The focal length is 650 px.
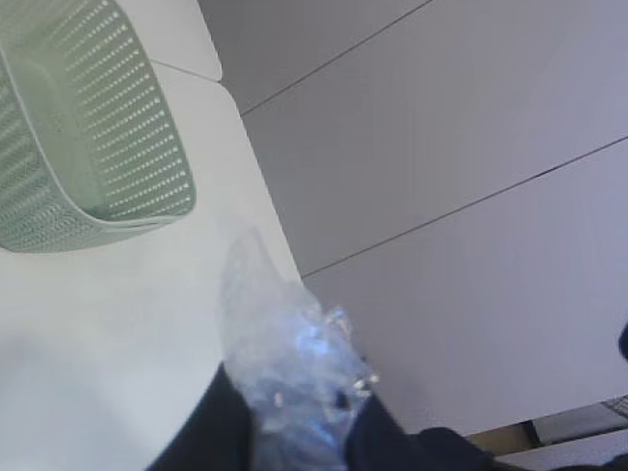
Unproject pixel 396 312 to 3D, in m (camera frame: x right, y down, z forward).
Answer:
(0.170, 0.158, 1.351)

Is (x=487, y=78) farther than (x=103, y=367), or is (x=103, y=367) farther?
(x=487, y=78)

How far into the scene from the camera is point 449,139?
1.282 m

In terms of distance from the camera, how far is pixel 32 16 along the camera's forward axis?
1.700 feet

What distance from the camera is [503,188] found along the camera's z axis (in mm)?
1239

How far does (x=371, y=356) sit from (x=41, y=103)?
98.0 centimetres

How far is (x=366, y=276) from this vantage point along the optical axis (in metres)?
1.380

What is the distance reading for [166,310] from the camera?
57.0 centimetres

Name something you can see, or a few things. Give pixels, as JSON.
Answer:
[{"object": "crumpled clear plastic sheet", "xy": [284, 323]}]

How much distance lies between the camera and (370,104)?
1355 mm

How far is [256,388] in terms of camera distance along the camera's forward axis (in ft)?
0.333

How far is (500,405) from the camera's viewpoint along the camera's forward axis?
1.258 meters

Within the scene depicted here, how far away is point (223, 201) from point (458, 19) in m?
0.742

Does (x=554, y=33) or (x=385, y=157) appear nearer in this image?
(x=554, y=33)

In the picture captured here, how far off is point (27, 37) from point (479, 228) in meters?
0.930

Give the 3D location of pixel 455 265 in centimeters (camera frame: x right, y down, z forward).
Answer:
(27.7, 5.9, 129.0)

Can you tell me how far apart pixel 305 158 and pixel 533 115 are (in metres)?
0.478

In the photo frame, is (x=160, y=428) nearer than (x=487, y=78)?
Yes
